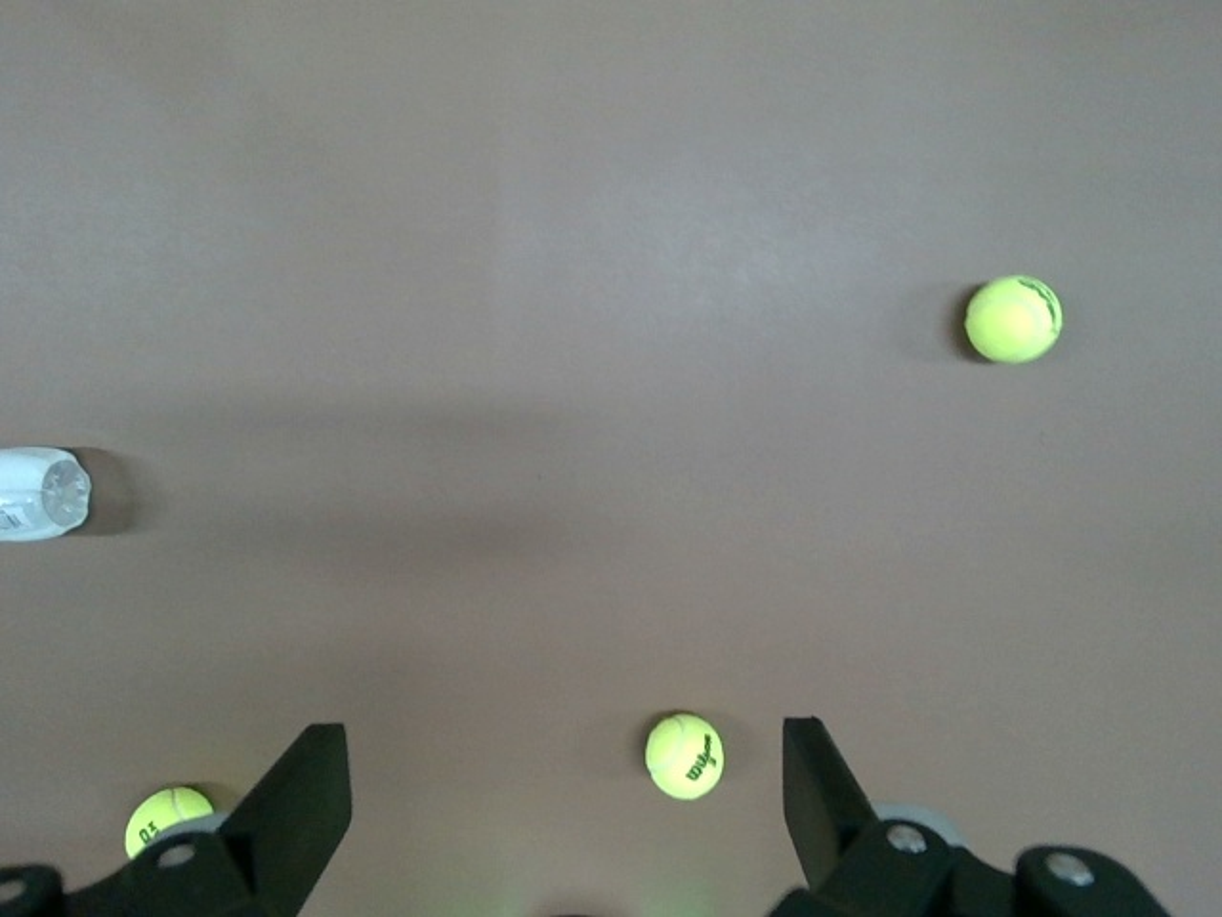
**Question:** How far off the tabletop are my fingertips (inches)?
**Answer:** I'd estimate 18.5 inches.

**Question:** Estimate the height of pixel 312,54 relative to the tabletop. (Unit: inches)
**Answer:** Its height is 0.0 inches.

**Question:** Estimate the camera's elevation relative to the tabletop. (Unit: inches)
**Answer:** The camera is at 24.4 inches.

